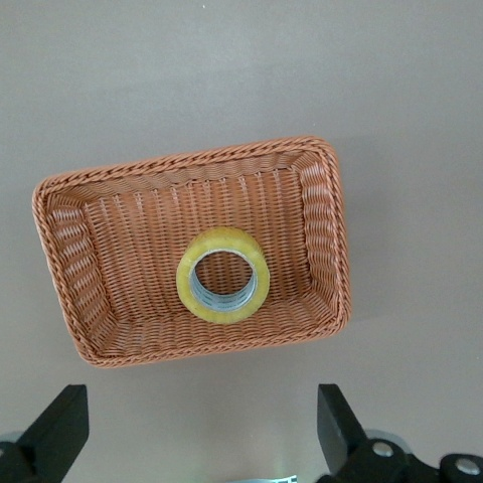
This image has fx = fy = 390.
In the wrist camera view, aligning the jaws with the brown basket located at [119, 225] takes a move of 13 cm left and 6 cm up.
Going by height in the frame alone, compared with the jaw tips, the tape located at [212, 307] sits higher.
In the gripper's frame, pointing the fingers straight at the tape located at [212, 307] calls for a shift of 1 cm left and 4 cm down.
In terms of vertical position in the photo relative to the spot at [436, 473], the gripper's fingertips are further up.
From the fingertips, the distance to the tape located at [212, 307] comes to 32 cm.
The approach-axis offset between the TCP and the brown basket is 34 cm.
